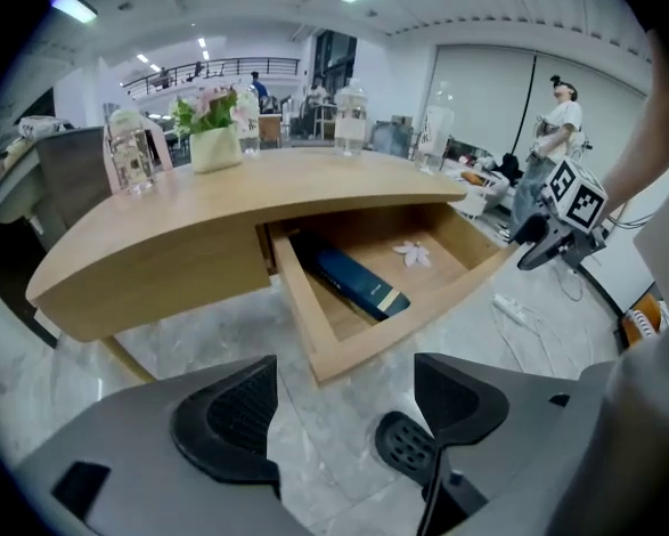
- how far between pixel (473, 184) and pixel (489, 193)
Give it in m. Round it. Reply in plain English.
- Looks like 0.31 meters.
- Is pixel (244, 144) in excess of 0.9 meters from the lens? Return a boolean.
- false
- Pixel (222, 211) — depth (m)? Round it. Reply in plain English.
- 0.14 meters.
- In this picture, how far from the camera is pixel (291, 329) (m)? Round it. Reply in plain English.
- Maybe 0.53 meters.
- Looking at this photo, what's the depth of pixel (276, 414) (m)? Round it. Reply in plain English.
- 0.35 meters.
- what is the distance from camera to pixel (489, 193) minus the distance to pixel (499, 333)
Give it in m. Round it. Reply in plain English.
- By about 0.87 meters.
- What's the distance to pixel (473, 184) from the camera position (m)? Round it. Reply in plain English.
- 1.61 meters from the camera.
